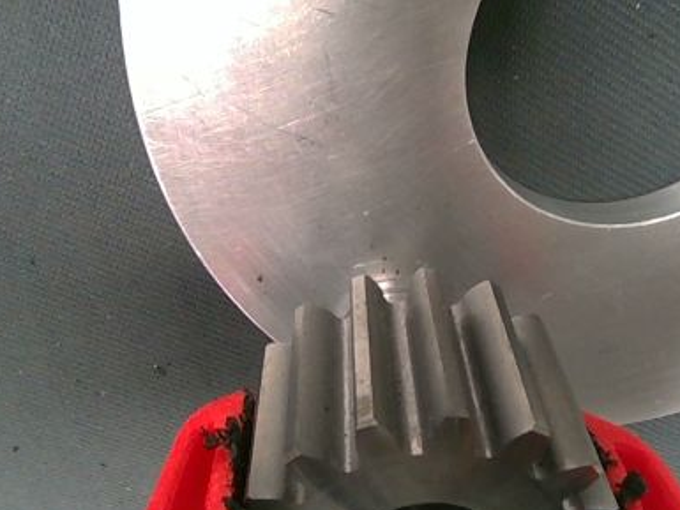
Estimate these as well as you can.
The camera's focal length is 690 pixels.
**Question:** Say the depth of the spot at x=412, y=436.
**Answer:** approx. 71 millimetres

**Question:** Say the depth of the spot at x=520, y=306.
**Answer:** approx. 109 millimetres

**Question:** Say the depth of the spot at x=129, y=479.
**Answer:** approx. 135 millimetres

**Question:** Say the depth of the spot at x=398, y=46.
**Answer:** approx. 87 millimetres

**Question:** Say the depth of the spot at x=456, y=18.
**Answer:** approx. 86 millimetres

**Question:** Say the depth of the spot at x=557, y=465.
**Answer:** approx. 72 millimetres

